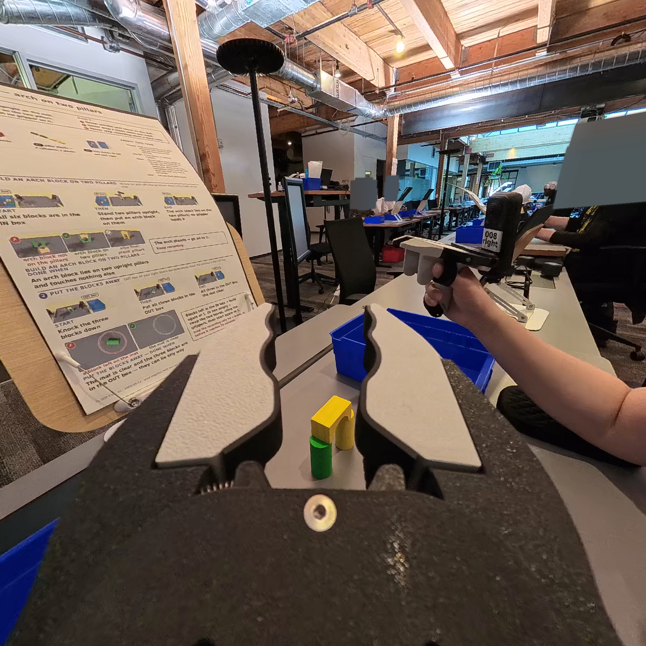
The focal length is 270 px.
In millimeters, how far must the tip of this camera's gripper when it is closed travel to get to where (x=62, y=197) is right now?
392

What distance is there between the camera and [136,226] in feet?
1.247

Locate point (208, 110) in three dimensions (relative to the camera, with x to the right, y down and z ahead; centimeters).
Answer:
(-109.2, -202.3, 257.7)

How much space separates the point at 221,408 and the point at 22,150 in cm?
47.0

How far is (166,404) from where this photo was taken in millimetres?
74

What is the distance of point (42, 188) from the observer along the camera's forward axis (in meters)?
0.318

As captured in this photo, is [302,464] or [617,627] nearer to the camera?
[617,627]

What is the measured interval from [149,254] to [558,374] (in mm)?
618

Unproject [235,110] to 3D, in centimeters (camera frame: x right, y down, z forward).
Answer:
(-154.2, -371.8, 475.0)

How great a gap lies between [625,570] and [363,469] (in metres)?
0.283

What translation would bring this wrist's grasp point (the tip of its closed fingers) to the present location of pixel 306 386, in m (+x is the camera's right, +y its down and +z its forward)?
(-0.036, 0.143, 0.439)

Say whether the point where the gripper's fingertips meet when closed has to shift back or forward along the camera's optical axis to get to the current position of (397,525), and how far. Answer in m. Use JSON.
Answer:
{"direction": "back", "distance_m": 0.096}

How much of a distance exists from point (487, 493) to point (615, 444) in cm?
50.9

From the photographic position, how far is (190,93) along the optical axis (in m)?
2.448

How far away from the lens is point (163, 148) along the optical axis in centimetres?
46.3

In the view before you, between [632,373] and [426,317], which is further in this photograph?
[632,373]

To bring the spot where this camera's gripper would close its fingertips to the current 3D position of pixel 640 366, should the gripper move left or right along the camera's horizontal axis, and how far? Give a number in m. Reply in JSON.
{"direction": "right", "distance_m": 2.099}

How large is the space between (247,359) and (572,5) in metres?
6.595

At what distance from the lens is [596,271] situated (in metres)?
1.618

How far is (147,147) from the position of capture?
44.3 centimetres

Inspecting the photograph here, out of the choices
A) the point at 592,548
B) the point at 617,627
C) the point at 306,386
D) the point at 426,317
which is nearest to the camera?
the point at 617,627

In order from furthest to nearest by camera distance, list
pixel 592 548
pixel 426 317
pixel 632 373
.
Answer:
pixel 632 373, pixel 426 317, pixel 592 548

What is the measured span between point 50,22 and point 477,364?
13.172ft

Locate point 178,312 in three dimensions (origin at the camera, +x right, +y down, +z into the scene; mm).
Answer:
(-215, -15, 402)

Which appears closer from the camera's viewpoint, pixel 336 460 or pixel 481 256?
pixel 481 256

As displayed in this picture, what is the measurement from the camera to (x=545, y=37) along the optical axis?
376.2 centimetres

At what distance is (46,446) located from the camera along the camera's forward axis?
4.523 feet
